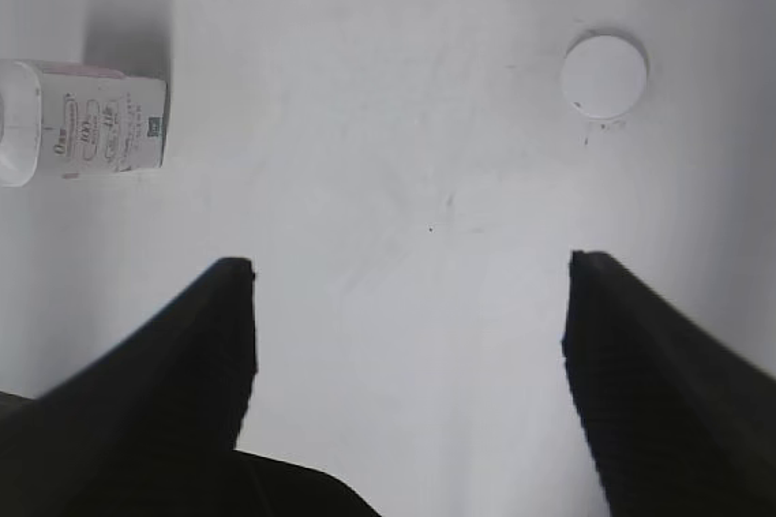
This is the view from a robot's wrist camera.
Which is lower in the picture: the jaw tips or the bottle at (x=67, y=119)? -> In the picture, the jaw tips appear lower than the bottle at (x=67, y=119).
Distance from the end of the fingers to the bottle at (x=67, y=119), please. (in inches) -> 10.4 in.
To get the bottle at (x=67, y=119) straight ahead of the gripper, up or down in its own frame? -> It's down in the gripper's frame.
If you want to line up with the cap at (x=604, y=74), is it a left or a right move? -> I'd say right.
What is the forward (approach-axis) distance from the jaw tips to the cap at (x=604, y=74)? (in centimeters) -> Still 20.4 cm.
